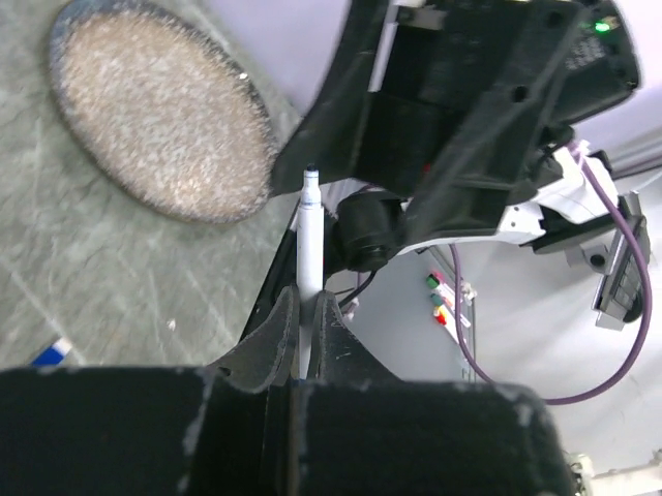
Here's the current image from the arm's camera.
- Estimate how far from the lens the spot at (34, 359) is.
- 28 centimeters, roughly.
- Estimate how far from the lens the spot at (424, 258) is.
- 86 centimeters, roughly.
- Estimate how far from the lens the spot at (533, 307) is.
- 108 centimeters, roughly.
- Estimate how far from the lens the spot at (366, 171) is.
- 23 centimeters, roughly.
- Estimate how far from the lens the spot at (334, 176) is.
- 21 centimeters, roughly.
- Estimate how far from the lens the spot at (318, 195) is.
- 14 centimeters, roughly.
- Tell me how far into the scene the spot at (409, 344) sits, measured from the camera.
- Around 69 centimeters.
